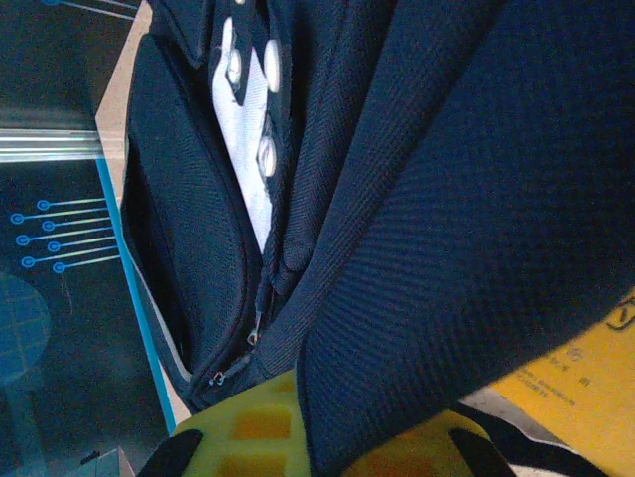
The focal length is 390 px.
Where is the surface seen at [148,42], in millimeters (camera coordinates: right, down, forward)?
(-108, -126, 243)

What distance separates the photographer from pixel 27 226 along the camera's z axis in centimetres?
63.3

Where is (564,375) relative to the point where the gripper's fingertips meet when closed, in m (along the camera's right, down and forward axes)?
(0.105, 0.023, 0.074)

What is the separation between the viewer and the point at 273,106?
0.142m

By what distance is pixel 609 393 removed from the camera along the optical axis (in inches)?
6.08

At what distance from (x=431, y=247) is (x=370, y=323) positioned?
16mm

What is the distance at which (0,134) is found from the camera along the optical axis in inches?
24.08

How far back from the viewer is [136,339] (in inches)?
27.43

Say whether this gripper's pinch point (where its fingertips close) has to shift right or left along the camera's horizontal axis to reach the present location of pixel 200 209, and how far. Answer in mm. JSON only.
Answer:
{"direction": "left", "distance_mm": 62}

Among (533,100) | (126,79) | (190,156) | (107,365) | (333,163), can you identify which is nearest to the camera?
(533,100)

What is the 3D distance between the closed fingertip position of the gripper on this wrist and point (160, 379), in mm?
696

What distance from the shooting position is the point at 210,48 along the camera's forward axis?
197 mm

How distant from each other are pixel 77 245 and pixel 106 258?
0.051 meters

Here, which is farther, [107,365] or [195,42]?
[107,365]

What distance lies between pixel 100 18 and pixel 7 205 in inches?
14.21

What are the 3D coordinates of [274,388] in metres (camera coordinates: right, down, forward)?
(-0.009, 0.029, 0.078)

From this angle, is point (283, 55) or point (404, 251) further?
point (283, 55)

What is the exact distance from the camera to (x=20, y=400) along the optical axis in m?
0.580

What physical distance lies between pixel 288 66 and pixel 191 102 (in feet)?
0.312

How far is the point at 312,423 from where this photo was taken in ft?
0.208

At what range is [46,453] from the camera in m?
0.585

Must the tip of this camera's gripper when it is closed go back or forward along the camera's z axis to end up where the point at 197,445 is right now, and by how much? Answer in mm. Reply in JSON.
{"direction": "back", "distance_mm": 34}

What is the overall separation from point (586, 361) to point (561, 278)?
0.145 metres

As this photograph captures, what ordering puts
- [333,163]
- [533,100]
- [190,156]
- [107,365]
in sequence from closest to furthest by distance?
[533,100], [333,163], [190,156], [107,365]

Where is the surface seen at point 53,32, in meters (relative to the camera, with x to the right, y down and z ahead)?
(-0.316, -0.249, 0.456)

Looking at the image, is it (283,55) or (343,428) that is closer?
(343,428)

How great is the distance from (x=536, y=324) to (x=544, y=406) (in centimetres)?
15.8
